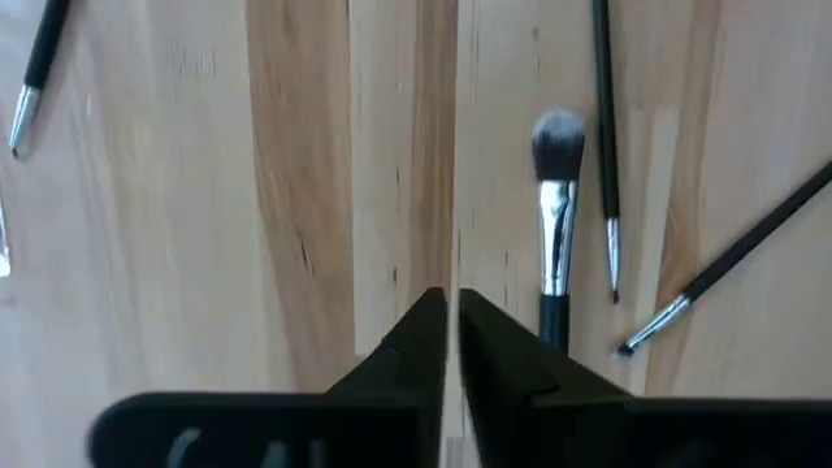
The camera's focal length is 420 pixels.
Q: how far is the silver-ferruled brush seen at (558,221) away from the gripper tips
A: 3.4 inches
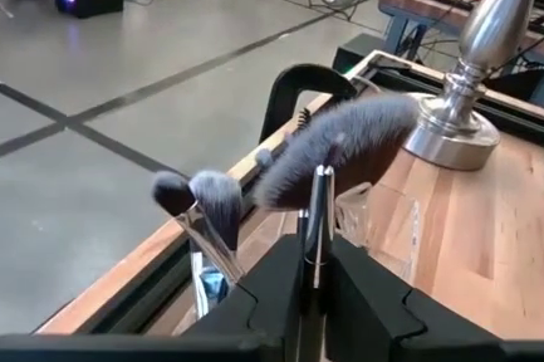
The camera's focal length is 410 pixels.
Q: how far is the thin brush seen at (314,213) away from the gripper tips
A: 0.7 inches
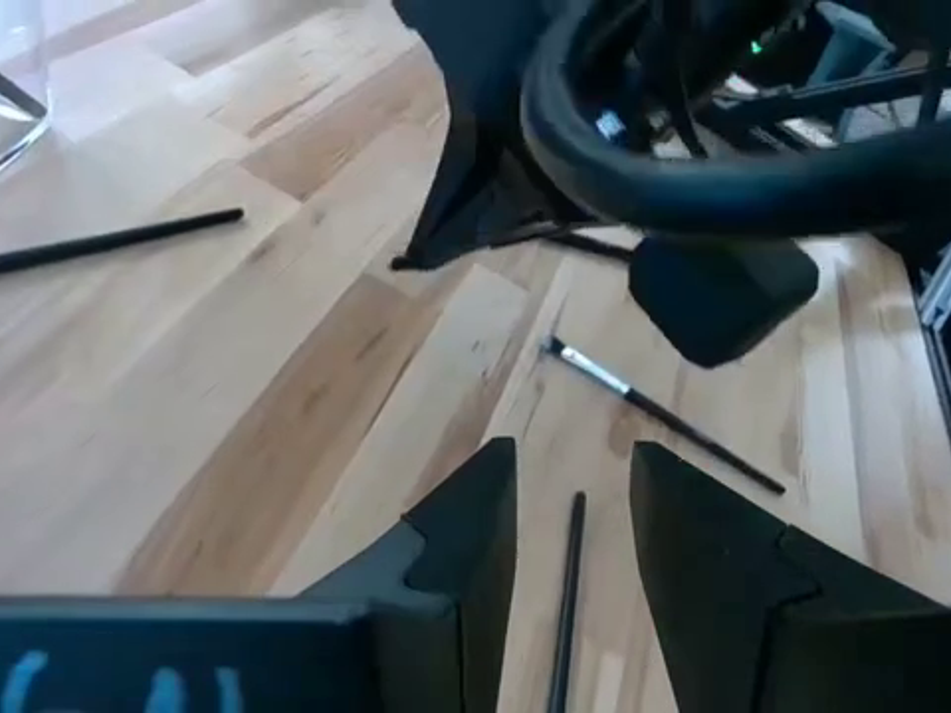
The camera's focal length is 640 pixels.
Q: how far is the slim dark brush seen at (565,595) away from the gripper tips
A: 6.5 inches
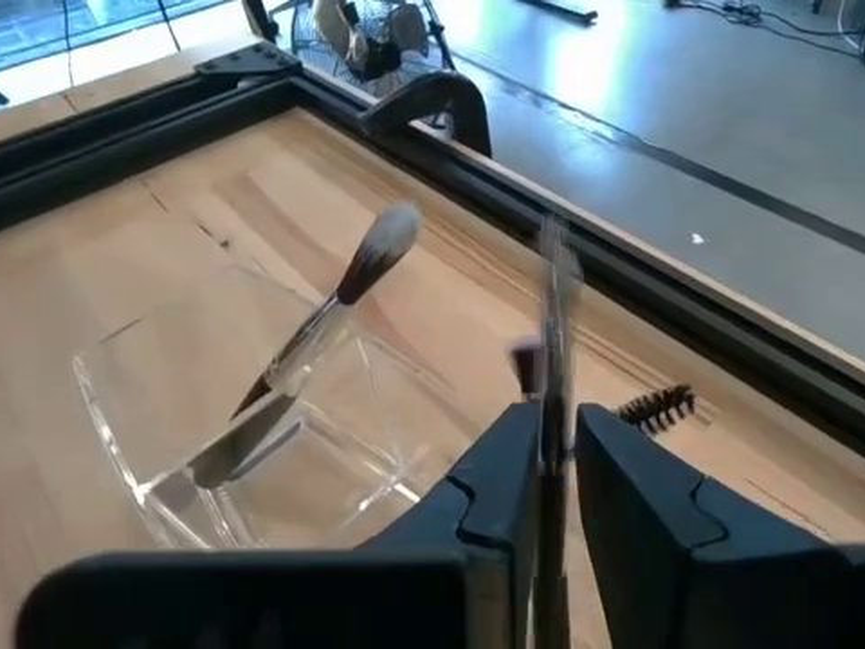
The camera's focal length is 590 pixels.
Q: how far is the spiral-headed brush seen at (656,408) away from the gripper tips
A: 5.3 inches
